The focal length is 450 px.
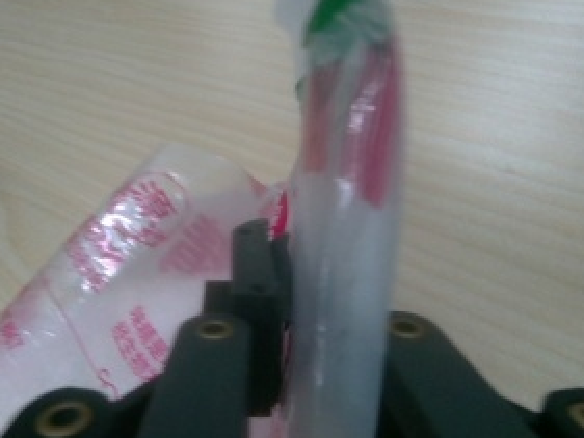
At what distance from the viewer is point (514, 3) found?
257 millimetres

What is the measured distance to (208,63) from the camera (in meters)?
0.265

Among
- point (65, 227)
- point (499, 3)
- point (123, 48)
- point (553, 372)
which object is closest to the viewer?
point (553, 372)

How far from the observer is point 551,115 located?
20.0 cm

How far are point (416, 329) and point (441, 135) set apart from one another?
147mm

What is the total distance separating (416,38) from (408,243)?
0.442 ft

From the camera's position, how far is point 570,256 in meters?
0.158

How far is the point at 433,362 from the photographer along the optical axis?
0.205 ft

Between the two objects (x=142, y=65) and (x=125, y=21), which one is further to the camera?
(x=125, y=21)

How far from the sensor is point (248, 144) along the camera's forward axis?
21.4 centimetres

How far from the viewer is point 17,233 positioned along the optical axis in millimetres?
197

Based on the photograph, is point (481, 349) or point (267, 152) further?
point (267, 152)

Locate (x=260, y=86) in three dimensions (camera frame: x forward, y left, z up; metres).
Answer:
(0.243, 0.017, 0.071)

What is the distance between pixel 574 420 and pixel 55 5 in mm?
435

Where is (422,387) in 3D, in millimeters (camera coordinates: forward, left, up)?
(57, -16, -21)

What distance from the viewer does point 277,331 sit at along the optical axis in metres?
0.072

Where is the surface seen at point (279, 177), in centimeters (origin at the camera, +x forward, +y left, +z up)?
(19.7, 0.6, 1.8)

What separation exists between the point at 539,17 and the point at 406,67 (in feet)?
0.241

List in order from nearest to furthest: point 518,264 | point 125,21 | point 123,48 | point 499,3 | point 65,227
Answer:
point 518,264
point 65,227
point 499,3
point 123,48
point 125,21

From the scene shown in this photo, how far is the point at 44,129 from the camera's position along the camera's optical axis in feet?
0.811

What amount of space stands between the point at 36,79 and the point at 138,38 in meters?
0.074

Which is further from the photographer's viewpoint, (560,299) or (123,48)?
(123,48)

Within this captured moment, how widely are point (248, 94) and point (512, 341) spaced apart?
16.7 centimetres
